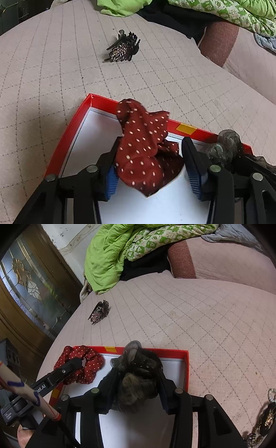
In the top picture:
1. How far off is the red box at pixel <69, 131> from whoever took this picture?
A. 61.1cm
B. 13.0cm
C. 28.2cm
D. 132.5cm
B
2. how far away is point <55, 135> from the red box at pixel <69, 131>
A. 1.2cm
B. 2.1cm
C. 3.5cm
C
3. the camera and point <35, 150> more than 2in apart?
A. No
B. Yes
B
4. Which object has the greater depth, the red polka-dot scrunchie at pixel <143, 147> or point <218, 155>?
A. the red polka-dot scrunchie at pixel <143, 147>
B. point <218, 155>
B
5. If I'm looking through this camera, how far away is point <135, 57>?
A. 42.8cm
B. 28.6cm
B
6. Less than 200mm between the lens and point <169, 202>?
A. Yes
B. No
A
